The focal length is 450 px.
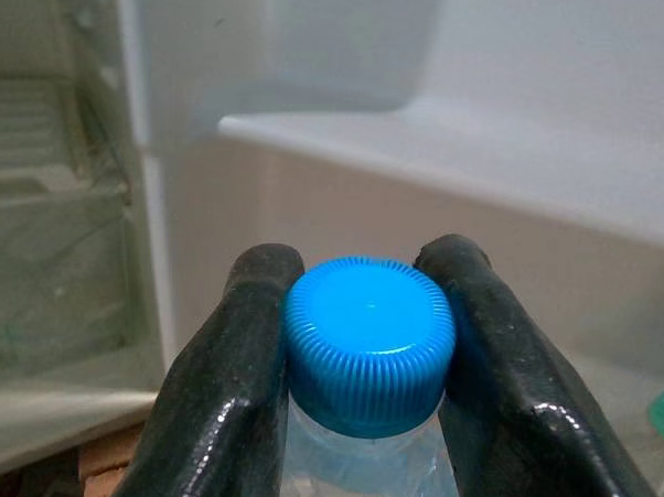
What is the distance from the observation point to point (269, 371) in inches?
2.45

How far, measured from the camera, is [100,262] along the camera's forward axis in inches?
17.39

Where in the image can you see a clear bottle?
(361, 467)

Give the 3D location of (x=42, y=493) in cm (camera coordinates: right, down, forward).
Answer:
(-29.3, 24.8, 45.4)

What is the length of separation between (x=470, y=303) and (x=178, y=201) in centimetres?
16.2

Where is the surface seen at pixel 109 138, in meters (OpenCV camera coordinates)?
(-0.197, -0.097, 0.391)

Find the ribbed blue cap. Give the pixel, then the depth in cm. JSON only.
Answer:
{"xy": [370, 344], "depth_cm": 6.9}

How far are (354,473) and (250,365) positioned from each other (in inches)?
1.71

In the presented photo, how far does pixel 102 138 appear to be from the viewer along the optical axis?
1.310 ft

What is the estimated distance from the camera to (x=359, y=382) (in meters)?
0.07

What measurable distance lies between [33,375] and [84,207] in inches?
7.89

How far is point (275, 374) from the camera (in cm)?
6.3

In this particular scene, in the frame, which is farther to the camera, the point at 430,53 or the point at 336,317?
the point at 430,53

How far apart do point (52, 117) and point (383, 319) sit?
45.7cm

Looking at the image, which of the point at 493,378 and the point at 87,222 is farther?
the point at 87,222

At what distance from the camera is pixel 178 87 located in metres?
0.17

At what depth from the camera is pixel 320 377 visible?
0.07 m

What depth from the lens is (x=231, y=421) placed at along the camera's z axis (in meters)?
0.06

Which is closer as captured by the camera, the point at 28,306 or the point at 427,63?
the point at 427,63
